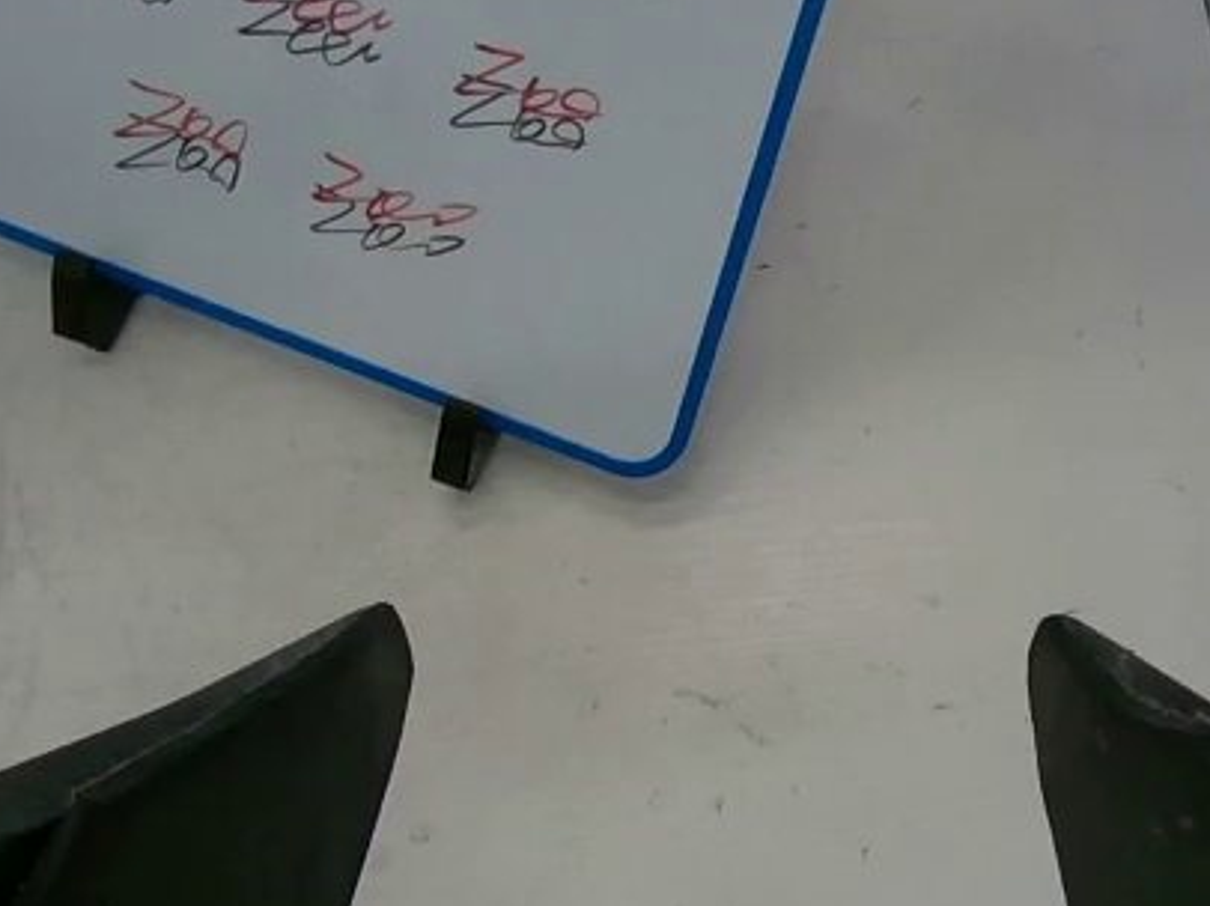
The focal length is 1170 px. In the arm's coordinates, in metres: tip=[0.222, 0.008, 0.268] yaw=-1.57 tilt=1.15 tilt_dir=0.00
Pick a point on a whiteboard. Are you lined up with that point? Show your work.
Whiteboard: pixel (409, 75)
Spot straight below the gripper: (741, 754)
Gap right in the picture ≈ -0.104 m
Gap up in the picture ≈ 0.197 m
Picture right, in the arm's axes = (cos(yaw), sin(yaw)) = (cos(-1.57), sin(-1.57)) = (0.001, -1.000)
Picture up, in the arm's axes = (-sin(yaw), cos(yaw)) = (1.000, 0.001)
Move = gap right × picture right + gap up × picture up = -0.104 × (0.001, -1.000) + 0.197 × (1.000, 0.001) = (0.197, 0.104) m
Goal = tip + move = (0.222, 0.008) + (0.197, 0.104) = (0.419, 0.112) m
Distance to move = √(0.197² + 0.104²) = 0.223 m
Lined up (within 0.02 m)? 0.223 ≥ 0.02, so no
